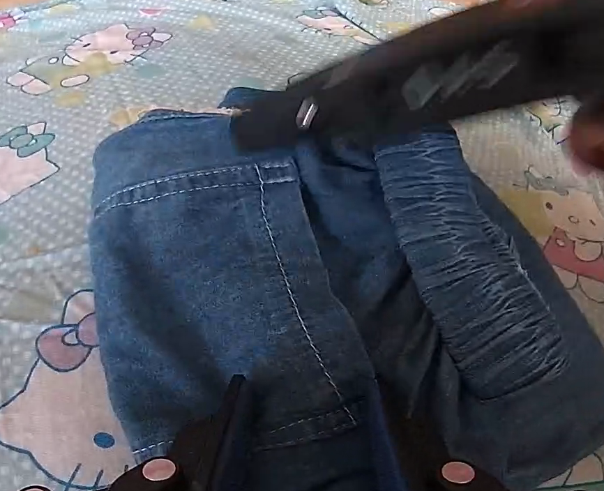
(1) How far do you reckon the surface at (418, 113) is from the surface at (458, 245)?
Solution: The estimated distance from the surface at (458, 245) to the surface at (418, 113) is 6.2 cm.
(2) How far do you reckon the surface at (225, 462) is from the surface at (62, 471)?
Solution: The estimated distance from the surface at (62, 471) to the surface at (225, 462) is 7.6 cm.
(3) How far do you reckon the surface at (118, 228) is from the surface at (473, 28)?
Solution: The estimated distance from the surface at (473, 28) to the surface at (118, 228) is 12.8 cm.
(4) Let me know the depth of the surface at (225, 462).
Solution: In camera coordinates, the surface at (225, 462) has a depth of 8.0 cm.
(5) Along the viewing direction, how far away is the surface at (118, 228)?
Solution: The z-distance from the camera to the surface at (118, 228) is 14.5 cm.
